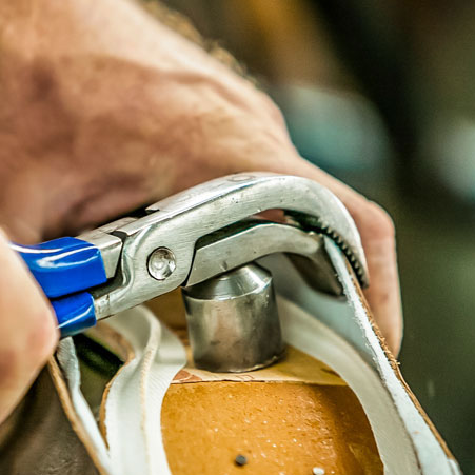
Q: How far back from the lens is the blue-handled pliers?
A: ~352 mm.
